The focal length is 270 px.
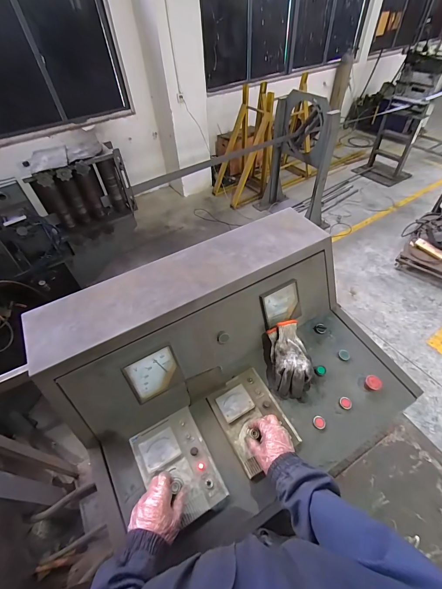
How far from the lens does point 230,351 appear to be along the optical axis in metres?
0.720

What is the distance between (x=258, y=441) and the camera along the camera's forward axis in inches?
23.86

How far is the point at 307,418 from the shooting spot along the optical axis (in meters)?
0.686

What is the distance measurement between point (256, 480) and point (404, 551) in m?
0.321

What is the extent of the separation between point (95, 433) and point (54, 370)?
196mm

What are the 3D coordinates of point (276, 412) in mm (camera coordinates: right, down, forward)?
(137, 293, 669)

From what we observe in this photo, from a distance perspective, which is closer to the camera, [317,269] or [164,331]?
[164,331]

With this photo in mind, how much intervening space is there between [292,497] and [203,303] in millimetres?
402

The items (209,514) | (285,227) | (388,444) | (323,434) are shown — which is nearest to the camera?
(209,514)

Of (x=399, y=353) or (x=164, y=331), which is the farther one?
(x=399, y=353)

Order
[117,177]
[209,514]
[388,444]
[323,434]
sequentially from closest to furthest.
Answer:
1. [209,514]
2. [323,434]
3. [388,444]
4. [117,177]

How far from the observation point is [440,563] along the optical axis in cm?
102.1

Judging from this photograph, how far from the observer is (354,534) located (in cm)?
38.0

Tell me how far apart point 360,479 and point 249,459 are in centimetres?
95.8

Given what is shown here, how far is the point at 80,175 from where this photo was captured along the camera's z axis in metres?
2.122

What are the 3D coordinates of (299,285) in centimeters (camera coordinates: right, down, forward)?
(22.3, -2.5, 76.7)

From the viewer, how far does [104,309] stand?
572 mm

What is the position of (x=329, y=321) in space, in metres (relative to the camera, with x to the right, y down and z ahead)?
(0.343, 0.086, 0.848)

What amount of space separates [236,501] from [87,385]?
0.396m

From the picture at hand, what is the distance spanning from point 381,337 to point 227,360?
7.748 feet

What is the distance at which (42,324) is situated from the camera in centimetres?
55.3

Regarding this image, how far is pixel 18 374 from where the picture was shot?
68.5 cm

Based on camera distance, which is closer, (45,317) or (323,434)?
(45,317)
